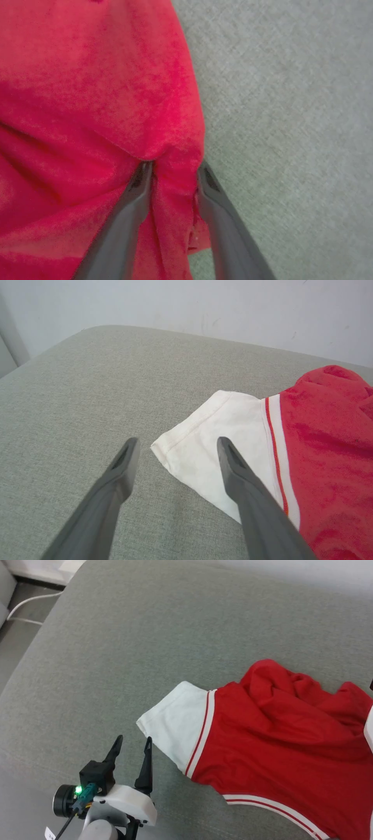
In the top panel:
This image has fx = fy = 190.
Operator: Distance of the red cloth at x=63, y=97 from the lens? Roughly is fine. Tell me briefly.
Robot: Close to 9 centimetres.
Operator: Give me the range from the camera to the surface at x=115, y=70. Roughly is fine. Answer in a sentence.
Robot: It's roughly 9 centimetres from the lens.
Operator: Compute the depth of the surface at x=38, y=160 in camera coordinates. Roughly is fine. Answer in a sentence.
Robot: The depth is 9 centimetres.
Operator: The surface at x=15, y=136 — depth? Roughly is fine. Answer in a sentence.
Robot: It's 9 centimetres away.
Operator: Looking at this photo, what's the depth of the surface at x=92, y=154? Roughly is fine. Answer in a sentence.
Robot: It's 9 centimetres away.
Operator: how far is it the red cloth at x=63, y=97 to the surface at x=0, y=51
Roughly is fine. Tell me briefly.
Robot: Estimated: 3 centimetres.
